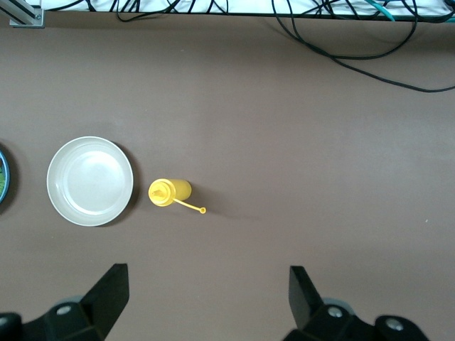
[request] What is the distance between the camera and the yellow bottle seen at column 165, row 191? (Unit: cm) No need to be exact.
[reply] ~47 cm
[request] how much do we shift the wrist sideways to center the fingers on the yellow bottle seen at column 165, row 191
(Unit: cm) No need to be exact.
[reply] 9 cm to the left
